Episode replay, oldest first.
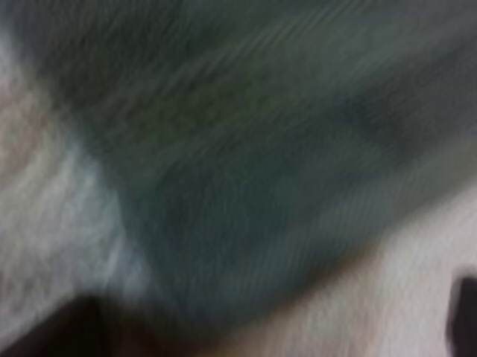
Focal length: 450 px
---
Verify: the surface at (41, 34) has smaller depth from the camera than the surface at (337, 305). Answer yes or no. Yes
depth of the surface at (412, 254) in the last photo About 6.6 in.
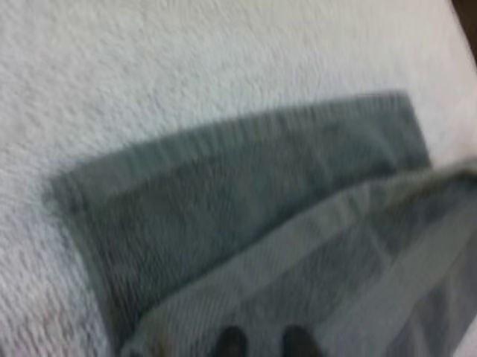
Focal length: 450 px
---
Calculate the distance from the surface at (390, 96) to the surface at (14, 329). Estimated: 8.9 in.
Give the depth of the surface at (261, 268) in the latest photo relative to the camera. The surface at (261, 268) in the latest photo sits about 5.5 in away.
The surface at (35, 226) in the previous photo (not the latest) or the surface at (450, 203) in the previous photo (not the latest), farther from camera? The surface at (450, 203) in the previous photo (not the latest), I'd say.
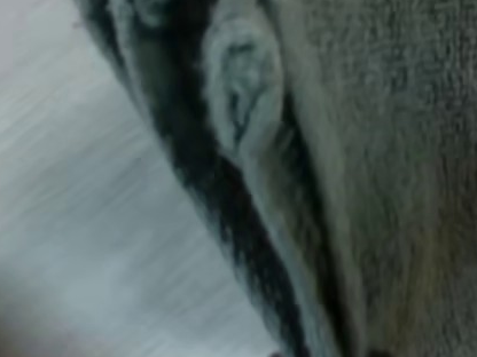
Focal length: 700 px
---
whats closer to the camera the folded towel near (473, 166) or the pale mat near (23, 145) the folded towel
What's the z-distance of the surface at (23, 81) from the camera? It's about 7.1 in away.
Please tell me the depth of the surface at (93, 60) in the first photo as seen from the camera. About 4.8 in.
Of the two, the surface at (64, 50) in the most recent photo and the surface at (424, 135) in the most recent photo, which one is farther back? The surface at (64, 50) in the most recent photo is further.
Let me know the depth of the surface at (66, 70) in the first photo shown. That's 4.7 in.
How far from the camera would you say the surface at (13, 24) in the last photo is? The surface at (13, 24) in the last photo sits about 6.9 in away.
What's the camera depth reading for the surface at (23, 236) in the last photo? Depth: 7.5 in.
